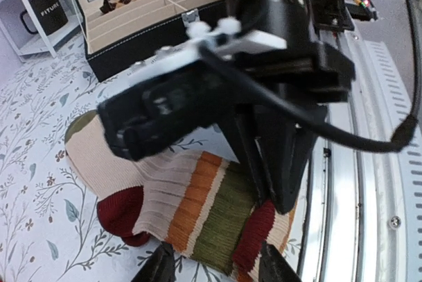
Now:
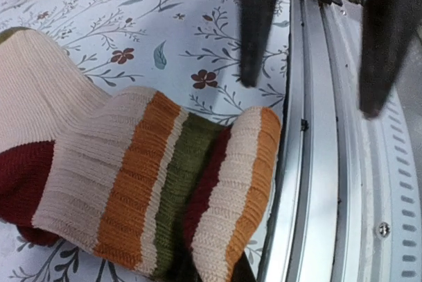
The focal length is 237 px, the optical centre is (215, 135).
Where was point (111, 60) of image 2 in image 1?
hidden
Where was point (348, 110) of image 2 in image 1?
[362, 132]
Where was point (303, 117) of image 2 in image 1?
[327, 147]
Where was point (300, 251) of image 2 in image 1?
[328, 243]
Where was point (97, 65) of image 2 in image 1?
hidden
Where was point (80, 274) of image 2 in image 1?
[182, 273]
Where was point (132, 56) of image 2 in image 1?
hidden
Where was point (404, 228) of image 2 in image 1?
[418, 218]
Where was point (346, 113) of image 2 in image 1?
[360, 135]
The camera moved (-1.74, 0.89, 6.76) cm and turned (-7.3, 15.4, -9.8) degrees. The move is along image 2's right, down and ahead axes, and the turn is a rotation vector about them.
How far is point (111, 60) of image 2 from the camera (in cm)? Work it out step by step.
In image 1: hidden, so can't triangulate
Depth by eye ≈ 15.2 cm
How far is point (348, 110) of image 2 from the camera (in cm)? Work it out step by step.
In image 1: (362, 132)
Lens distortion: too large to triangulate
Depth by eye ≈ 16.6 cm
